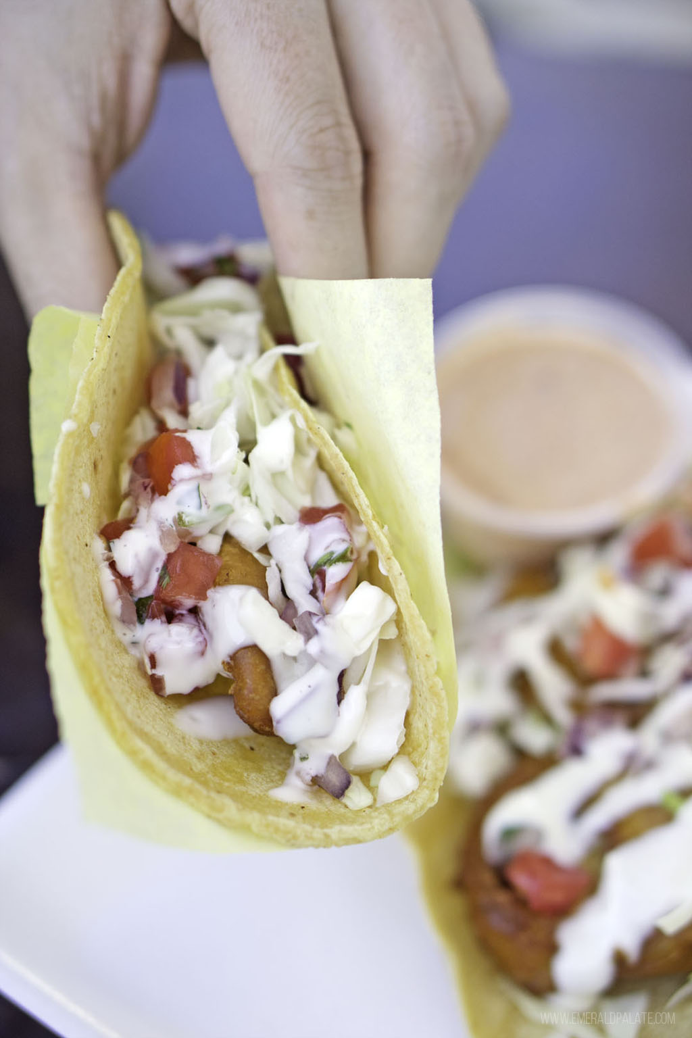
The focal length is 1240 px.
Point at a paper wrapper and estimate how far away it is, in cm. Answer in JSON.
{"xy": [366, 399], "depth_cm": 20.0}
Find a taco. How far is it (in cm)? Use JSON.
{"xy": [234, 573], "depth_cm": 19.5}
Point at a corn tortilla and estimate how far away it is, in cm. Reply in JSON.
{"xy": [120, 676], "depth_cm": 18.2}
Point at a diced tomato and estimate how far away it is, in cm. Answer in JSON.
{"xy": [546, 882], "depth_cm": 25.7}
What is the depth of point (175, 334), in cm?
22.8
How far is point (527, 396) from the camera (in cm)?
35.0
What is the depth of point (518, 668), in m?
0.30
